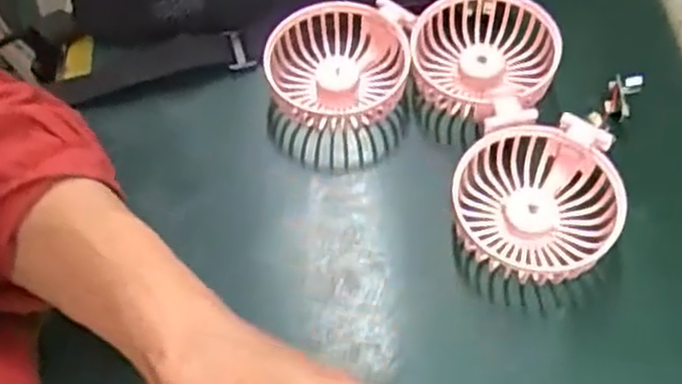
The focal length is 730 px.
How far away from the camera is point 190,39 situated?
0.501 metres

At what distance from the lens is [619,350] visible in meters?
0.388

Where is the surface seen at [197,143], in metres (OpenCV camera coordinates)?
(-0.091, -0.031, 0.457)

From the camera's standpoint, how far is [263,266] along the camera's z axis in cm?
41.4

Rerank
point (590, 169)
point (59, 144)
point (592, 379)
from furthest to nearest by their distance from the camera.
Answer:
point (590, 169)
point (592, 379)
point (59, 144)

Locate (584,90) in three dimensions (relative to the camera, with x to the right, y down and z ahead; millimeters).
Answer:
(157, -65, 480)

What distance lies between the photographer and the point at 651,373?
1.242 ft

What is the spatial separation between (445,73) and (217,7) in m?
0.165

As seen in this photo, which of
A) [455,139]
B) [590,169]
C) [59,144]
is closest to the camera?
[59,144]

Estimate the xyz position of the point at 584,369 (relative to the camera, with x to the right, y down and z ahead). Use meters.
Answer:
(0.127, 0.093, 0.385)

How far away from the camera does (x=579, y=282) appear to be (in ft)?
1.318

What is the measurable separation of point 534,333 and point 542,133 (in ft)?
0.365

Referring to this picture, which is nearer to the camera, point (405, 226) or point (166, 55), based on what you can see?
point (405, 226)

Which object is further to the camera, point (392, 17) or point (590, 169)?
point (392, 17)

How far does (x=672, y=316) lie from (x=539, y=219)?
0.084 meters

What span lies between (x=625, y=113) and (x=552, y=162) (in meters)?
0.058

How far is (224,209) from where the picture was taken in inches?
16.98

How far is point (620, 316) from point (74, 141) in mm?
296

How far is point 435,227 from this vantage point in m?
0.430

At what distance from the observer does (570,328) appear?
0.395 m

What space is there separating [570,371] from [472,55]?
20.1cm

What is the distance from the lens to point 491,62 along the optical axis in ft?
1.526

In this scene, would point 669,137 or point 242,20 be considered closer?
point 669,137
